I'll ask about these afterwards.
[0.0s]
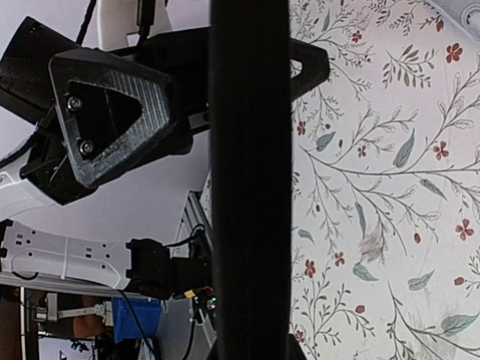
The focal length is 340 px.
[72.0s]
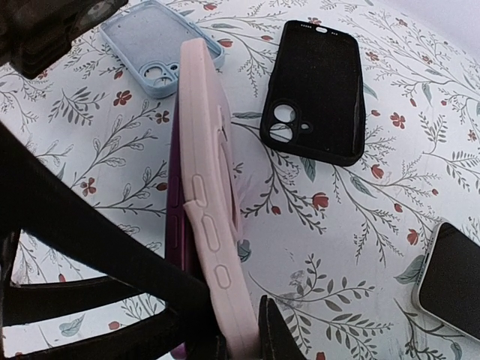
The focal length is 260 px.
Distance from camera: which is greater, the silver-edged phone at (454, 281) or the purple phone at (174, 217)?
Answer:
silver-edged phone
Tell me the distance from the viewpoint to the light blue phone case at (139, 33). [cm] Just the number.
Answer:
21.9
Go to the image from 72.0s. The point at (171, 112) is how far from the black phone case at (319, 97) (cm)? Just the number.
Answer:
11.5
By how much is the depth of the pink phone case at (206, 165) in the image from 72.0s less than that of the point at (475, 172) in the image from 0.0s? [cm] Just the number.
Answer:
11.4
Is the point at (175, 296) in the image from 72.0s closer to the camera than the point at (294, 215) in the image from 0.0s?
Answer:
yes
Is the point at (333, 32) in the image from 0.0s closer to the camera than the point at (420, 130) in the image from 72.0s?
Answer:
no
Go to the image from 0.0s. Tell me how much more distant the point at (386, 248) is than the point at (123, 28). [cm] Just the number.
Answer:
7.5
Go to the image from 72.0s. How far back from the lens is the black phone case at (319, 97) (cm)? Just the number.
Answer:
18.8
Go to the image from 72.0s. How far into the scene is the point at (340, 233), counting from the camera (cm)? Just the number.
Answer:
15.4
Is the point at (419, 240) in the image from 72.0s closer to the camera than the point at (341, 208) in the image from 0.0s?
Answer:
yes
